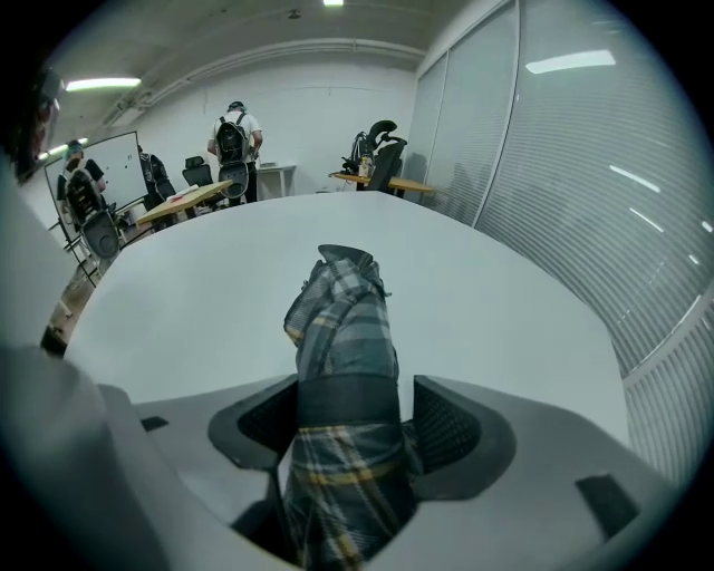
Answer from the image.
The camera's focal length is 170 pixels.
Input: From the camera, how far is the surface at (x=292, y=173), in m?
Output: 2.347 metres
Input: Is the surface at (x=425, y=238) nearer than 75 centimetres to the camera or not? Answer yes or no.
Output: yes
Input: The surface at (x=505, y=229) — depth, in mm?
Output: 656 millimetres
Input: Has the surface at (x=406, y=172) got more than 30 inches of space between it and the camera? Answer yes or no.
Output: yes
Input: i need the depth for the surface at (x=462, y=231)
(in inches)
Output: 15.8 inches
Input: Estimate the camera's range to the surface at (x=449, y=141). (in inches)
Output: 41.1 inches
